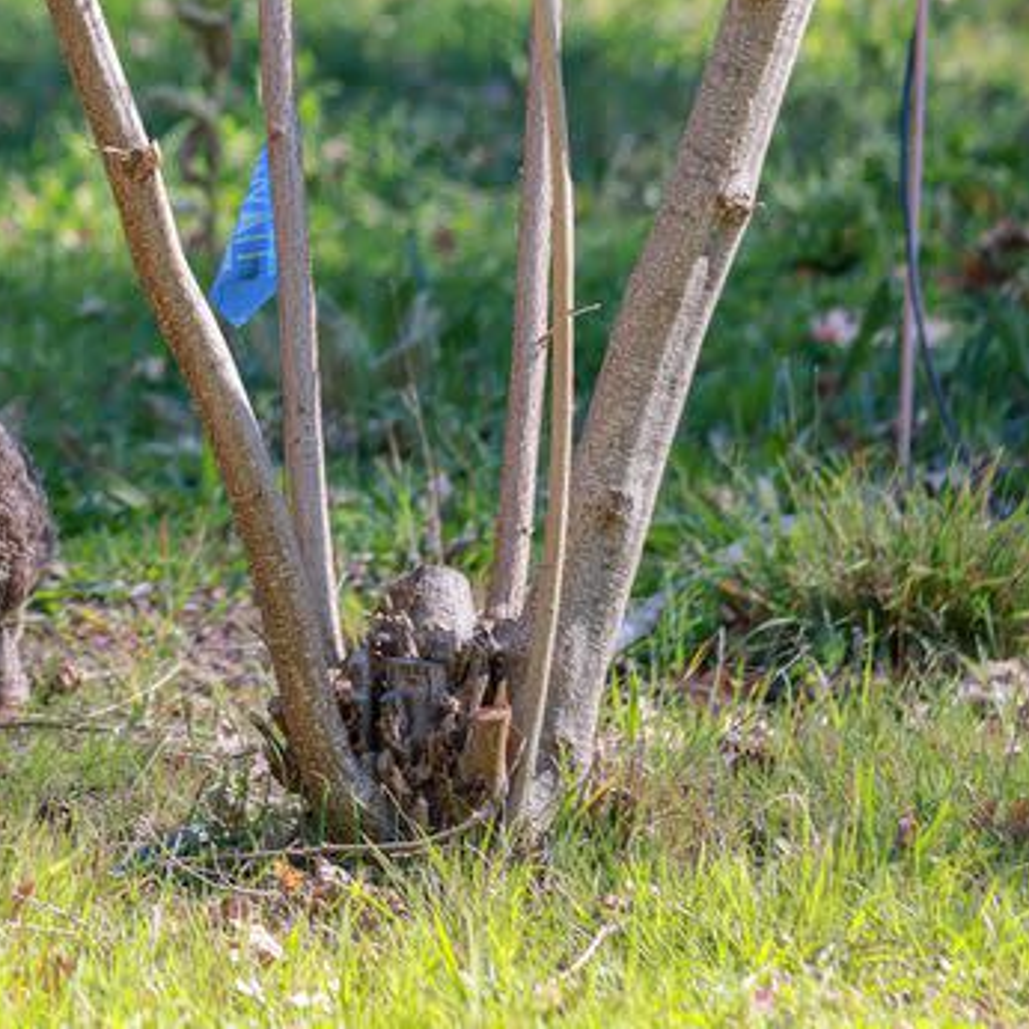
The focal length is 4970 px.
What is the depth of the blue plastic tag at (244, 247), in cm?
709.8
